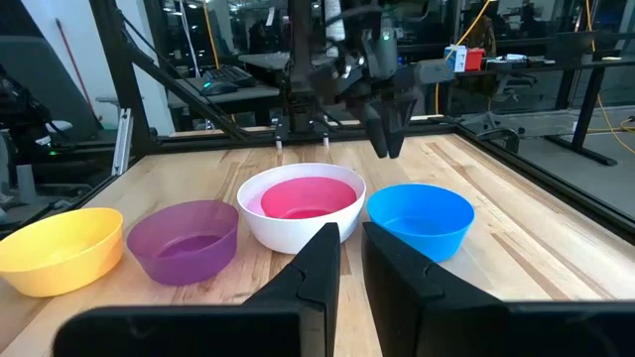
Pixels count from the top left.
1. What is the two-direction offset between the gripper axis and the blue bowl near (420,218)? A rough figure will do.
11 cm right, 14 cm down
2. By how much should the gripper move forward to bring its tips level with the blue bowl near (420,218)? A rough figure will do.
about 28 cm
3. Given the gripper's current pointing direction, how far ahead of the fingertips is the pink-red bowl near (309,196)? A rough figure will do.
about 33 cm
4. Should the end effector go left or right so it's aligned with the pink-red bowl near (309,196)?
left
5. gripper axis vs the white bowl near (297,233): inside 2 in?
no
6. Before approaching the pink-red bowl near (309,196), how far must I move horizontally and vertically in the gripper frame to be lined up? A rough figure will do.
3 cm left, 13 cm down
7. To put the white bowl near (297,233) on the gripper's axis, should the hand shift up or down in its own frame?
down
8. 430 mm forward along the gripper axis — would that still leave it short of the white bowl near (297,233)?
no
